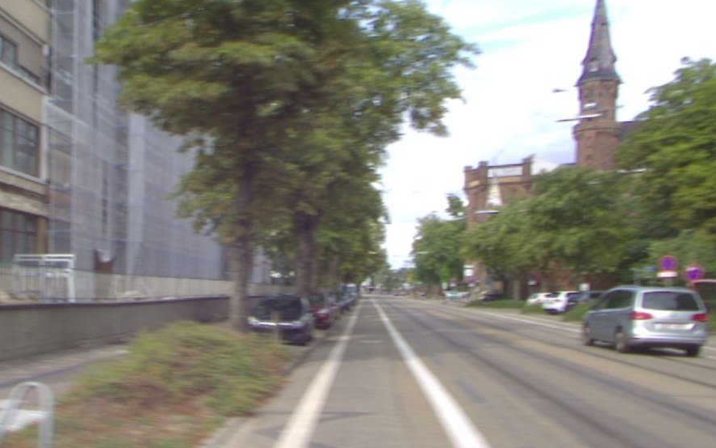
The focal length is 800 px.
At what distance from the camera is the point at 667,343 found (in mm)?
20955

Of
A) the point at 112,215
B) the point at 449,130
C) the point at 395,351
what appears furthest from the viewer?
the point at 112,215

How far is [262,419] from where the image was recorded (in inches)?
386

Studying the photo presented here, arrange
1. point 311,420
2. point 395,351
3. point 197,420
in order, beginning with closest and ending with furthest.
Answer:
point 197,420 → point 311,420 → point 395,351

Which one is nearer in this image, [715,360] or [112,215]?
[715,360]

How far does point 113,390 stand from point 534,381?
8362mm

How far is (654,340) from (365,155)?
33.0 feet

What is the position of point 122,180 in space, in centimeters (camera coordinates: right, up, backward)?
(-1290, 240, -4257)

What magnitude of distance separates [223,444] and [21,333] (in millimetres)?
7487

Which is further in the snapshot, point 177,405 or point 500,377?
point 500,377

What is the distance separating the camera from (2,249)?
106 feet

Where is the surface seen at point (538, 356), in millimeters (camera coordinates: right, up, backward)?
(4300, -3193, -20705)

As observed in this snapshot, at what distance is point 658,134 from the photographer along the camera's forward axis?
120 feet

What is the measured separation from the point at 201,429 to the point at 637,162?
30832mm

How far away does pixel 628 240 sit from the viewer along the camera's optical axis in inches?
2432

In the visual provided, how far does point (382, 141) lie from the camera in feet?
88.4

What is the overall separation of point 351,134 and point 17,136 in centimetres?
1646

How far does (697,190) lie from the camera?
110 feet

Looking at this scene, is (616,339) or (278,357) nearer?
(278,357)

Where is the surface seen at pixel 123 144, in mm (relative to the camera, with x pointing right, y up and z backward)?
(-12897, 4286, -42783)

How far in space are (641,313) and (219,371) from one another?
1389cm

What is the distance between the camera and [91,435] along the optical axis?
773cm

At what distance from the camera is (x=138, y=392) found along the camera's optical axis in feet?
29.1
